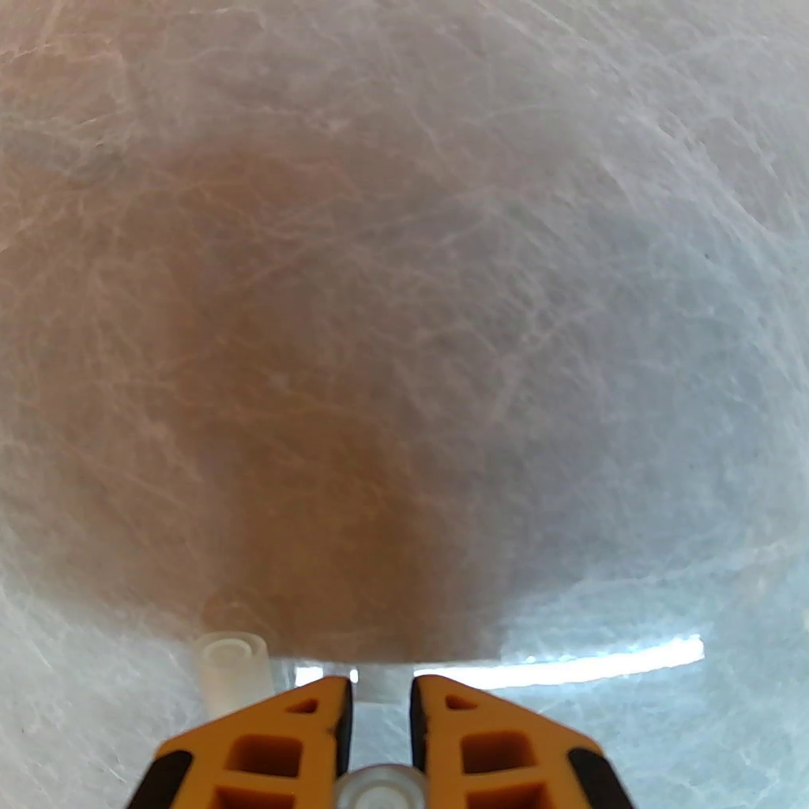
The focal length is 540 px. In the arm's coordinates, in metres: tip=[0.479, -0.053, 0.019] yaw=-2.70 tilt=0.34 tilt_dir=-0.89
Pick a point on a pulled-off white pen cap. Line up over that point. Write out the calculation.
Pulled-off white pen cap: at (233, 664)
Going straight down, the gripper lands at: (342, 645)
Error right in the image ≈ -0.022 m
Error up in the image ≈ -0.004 m
Image right, in the arm's axes = (cos(yaw), sin(yaw)) = (cos(-2.70), sin(-2.70)) = (-0.904, -0.427)
Image up, in the arm's axes = (-sin(yaw), cos(yaw)) = (0.427, -0.904)
Move = error right × image right + error up × image up = -0.022 × (-0.904, -0.427) + (-0.004) × (0.427, -0.904) = (0.018, 0.013) m
Target = tip + move = (0.479, -0.053) + (0.018, 0.013) = (0.497, -0.040) m
Distance to move = √(0.018² + 0.013²) = 0.022 m
Already lined up (within 0.02 m)? 0.022 ≥ 0.02, so no
